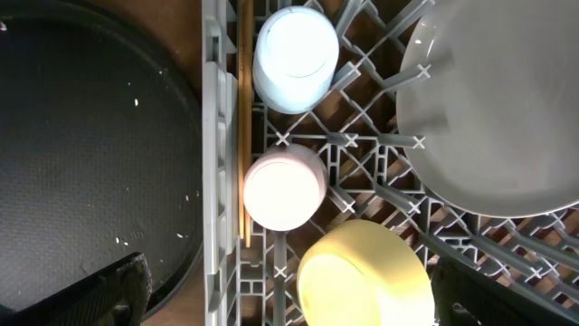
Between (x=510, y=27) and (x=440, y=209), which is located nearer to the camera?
(x=510, y=27)

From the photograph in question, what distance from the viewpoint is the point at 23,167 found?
31.2 cm

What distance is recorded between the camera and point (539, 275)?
1.025ft

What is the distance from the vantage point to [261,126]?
1.007 feet

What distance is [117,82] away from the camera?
0.306 meters

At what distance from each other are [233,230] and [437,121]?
215 millimetres

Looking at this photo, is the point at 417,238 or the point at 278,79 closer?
the point at 278,79

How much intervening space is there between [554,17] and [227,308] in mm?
330

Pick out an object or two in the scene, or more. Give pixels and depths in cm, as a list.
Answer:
- grey rack (213, 136): 21.7 cm
- chopsticks (244, 118): 28.8 cm
- light-blue cup (294, 59): 20.1 cm
- plate (493, 108): 22.4 cm

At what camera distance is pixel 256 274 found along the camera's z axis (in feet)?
1.034

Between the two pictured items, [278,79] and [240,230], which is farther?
[240,230]

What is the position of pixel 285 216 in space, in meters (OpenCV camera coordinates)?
(-0.001, 0.040, 0.214)

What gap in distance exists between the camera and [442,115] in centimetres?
26.3

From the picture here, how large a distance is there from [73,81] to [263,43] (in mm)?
233

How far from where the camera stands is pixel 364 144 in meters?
0.308

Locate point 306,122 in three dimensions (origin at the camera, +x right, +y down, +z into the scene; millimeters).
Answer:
(20, -41, 305)

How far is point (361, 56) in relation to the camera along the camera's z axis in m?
0.290

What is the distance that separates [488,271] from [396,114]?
19.8cm
